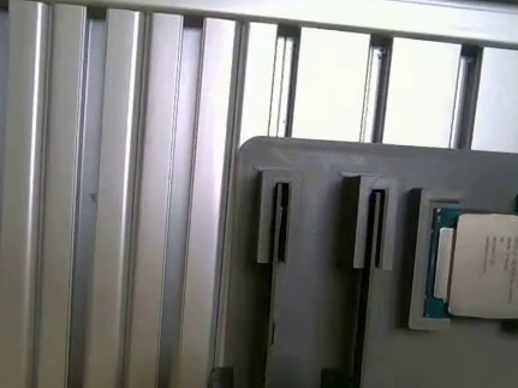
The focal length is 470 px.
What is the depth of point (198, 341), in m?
0.210
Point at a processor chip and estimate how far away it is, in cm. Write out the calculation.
Location: (498, 258)
Opposite edges: (493, 318), (501, 214)
Apparent span = √((501 − 493)² + (318 − 214)²) = 104 px
Real span ≈ 4.2 cm
Depth = focal length × real span / apparent span = 470 × 4.2 / 104 = 19.0 cm
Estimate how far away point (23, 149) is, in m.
0.200
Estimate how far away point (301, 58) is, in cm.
20.0
